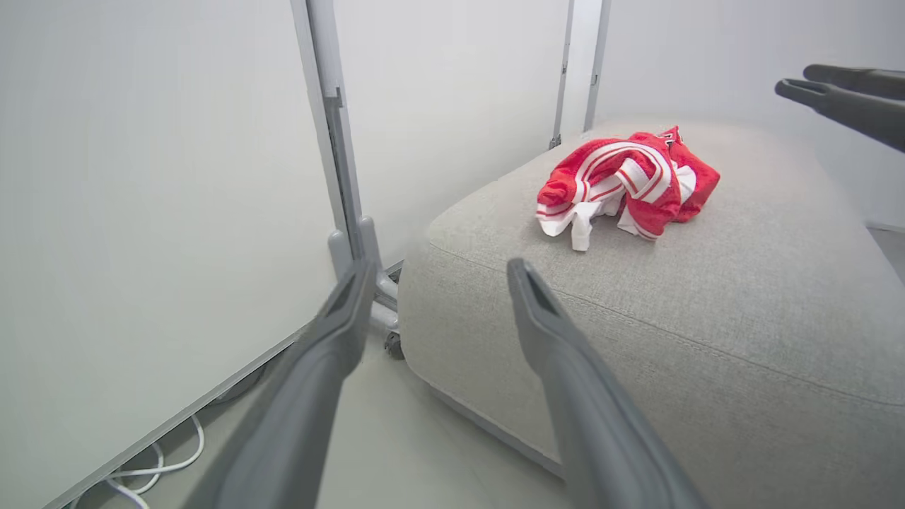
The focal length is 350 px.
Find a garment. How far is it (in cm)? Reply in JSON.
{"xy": [639, 177], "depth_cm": 34.4}
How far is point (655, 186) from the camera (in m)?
0.34
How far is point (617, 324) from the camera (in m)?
0.32
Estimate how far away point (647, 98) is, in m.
1.21
